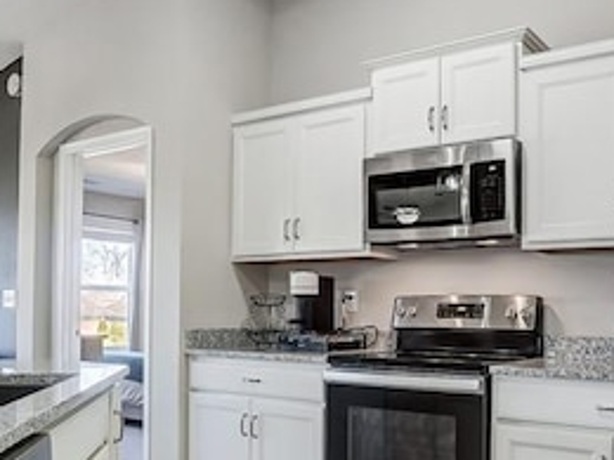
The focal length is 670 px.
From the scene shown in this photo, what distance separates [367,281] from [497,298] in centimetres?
79

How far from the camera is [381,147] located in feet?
10.4

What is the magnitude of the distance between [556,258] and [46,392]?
2.19 meters

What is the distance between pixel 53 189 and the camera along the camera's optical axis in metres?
4.44

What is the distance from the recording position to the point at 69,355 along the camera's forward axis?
4.32m

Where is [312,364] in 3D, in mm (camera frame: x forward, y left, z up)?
(2942, -34, -607)

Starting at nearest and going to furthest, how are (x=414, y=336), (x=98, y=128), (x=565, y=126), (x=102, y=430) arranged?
(x=102, y=430), (x=565, y=126), (x=414, y=336), (x=98, y=128)

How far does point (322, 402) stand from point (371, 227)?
0.84 metres

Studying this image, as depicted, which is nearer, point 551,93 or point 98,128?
point 551,93

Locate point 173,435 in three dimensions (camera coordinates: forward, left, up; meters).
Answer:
(3.33, 0.66, -1.04)

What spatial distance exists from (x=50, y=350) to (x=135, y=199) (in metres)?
3.94

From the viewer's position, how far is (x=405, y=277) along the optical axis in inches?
135

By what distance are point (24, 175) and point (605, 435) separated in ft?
12.2

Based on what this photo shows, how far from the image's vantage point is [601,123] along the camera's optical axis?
2588 mm

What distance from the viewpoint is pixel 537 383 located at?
2326mm

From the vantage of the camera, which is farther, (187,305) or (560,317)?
(187,305)

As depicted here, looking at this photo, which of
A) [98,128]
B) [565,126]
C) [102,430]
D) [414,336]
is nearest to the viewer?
[102,430]

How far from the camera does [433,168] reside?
297 cm

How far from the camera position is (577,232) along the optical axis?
259cm

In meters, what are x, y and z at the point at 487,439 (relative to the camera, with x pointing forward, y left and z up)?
(2.39, -0.68, -0.79)

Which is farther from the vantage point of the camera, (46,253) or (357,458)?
(46,253)

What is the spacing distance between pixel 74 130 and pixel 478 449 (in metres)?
3.09

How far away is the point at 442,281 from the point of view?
3.27 m
